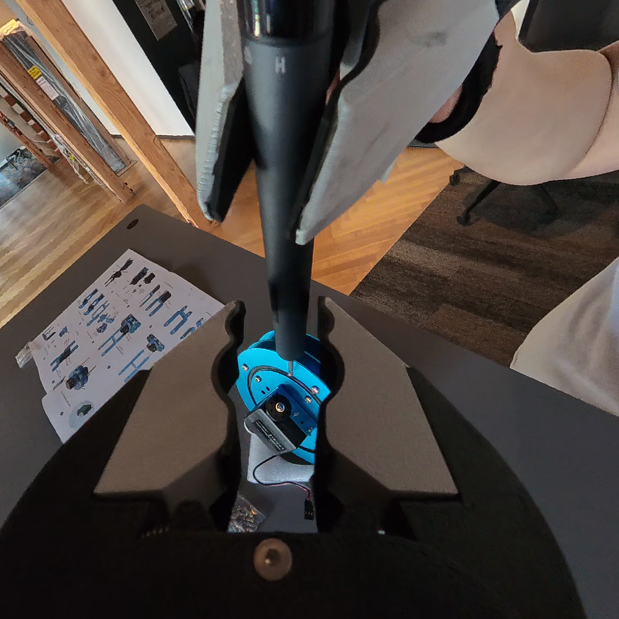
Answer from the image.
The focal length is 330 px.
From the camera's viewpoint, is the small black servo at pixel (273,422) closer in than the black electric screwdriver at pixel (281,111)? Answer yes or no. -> No.
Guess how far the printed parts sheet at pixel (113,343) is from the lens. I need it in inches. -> Depth: 20 inches.
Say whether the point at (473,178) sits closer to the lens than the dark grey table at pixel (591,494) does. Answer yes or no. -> No.
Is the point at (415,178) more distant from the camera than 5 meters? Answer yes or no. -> No.
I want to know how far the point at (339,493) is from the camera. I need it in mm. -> It's roughly 71 millimeters from the lens.
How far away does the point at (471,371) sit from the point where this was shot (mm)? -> The point at (471,371) sits about 296 millimeters away.
